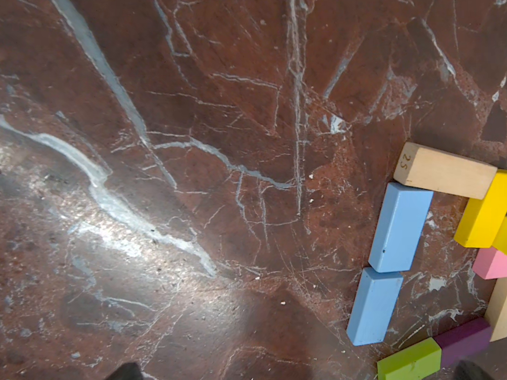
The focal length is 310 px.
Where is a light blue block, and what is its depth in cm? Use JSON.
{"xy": [402, 214], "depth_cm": 21.1}
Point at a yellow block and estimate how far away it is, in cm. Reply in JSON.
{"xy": [481, 220], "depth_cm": 24.1}
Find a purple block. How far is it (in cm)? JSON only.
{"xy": [463, 341], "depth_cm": 30.0}
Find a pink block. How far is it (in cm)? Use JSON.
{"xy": [494, 266], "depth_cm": 26.8}
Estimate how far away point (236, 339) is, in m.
0.226
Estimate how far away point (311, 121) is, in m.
0.181
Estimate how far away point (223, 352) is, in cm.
22.7
